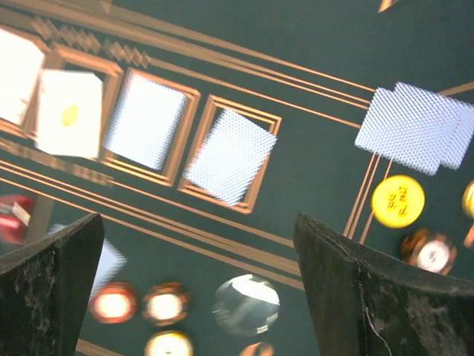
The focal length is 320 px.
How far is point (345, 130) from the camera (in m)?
0.33
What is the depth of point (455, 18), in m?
0.31
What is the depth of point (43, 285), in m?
0.10
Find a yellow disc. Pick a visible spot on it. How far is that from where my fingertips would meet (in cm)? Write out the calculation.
Where the fingertips would meet: at (199, 220), depth ≈ 14.9 cm
Yellow disc: at (397, 200), depth ≈ 32.4 cm
Forward = object depth - fingertip depth = 32.4 - 14.9 = 17.5 cm
Right of the fingertips ≈ 19.5 cm
Down from the fingertips ≈ 0.2 cm
Distance = sqrt(forward^2 + right^2 + down^2) = sqrt(17.5^2 + 19.5^2 + 0.2^2) = 26.2 cm
